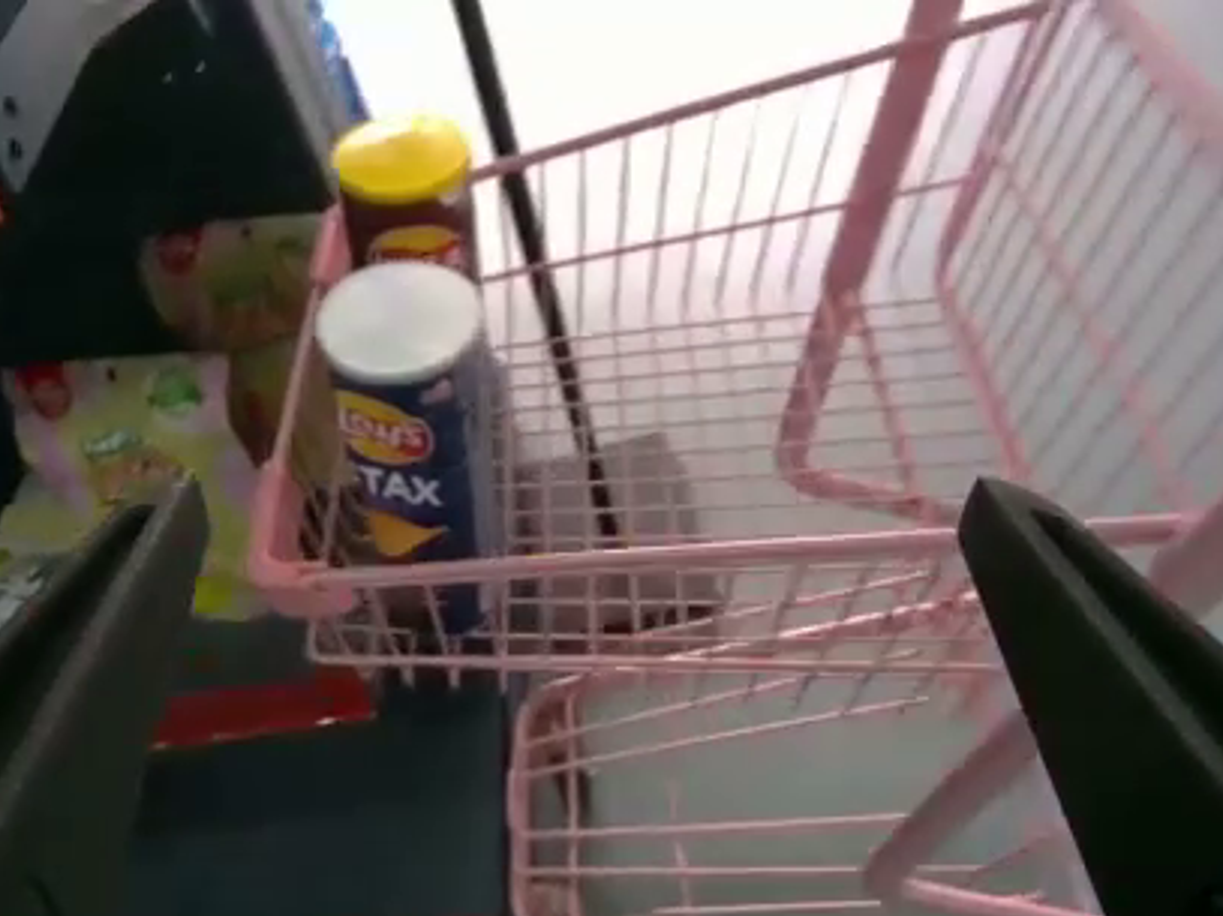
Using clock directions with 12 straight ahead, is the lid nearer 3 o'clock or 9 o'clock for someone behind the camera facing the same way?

9 o'clock

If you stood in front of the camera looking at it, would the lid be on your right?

yes

